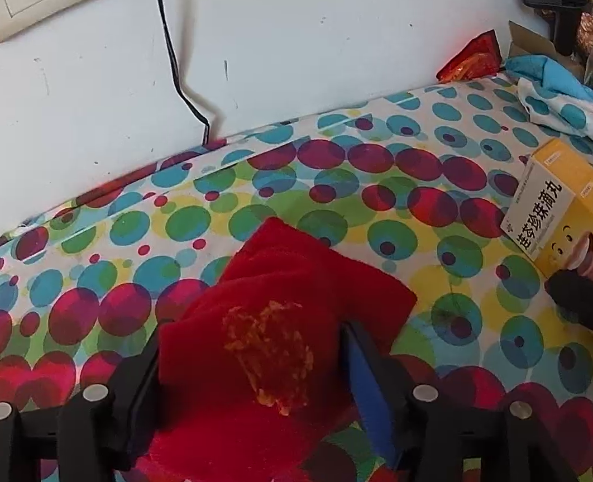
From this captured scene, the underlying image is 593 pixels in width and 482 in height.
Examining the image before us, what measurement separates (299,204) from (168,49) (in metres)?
0.110

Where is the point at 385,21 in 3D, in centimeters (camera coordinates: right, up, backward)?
(6.7, 15.3, -20.1)

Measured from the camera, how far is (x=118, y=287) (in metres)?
0.147

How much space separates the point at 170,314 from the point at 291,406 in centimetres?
7.7

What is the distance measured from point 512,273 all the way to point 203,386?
0.475 feet

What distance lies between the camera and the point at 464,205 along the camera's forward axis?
0.558 feet

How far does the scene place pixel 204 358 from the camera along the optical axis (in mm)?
82

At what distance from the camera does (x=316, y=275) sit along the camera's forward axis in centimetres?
10.8

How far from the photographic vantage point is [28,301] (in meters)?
0.142

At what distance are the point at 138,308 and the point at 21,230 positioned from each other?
12.0 centimetres

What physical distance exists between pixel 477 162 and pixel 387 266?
10.5 centimetres

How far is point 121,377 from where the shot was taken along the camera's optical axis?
7.6 cm

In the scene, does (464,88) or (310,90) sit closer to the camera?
(310,90)

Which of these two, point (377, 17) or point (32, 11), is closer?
point (32, 11)

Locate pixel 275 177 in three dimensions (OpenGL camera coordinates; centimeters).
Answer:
(-1.1, 3.5, -18.9)

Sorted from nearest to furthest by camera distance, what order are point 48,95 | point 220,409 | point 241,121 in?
point 220,409 → point 48,95 → point 241,121

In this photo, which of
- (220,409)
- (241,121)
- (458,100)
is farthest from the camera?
(458,100)

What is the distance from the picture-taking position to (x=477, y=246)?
0.154 meters

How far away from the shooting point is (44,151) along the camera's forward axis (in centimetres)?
15.6

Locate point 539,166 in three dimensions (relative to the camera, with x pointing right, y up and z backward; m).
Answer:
(0.105, 0.030, -0.117)

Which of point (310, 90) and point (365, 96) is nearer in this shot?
point (310, 90)

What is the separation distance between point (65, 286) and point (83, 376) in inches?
2.13

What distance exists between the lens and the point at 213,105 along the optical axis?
194 millimetres
